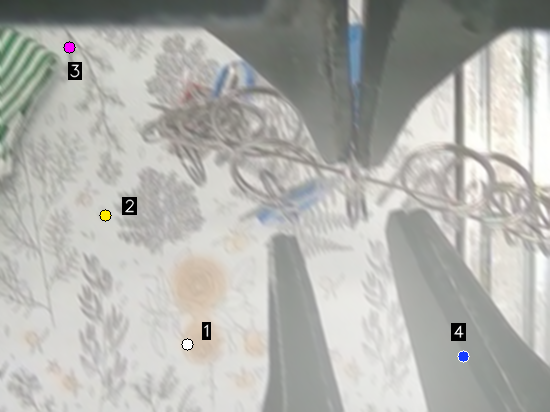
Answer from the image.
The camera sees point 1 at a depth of 49cm.
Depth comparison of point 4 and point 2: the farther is point 2.
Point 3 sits 51cm from the camera.
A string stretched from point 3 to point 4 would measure 45cm.
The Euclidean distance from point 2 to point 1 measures 11cm.
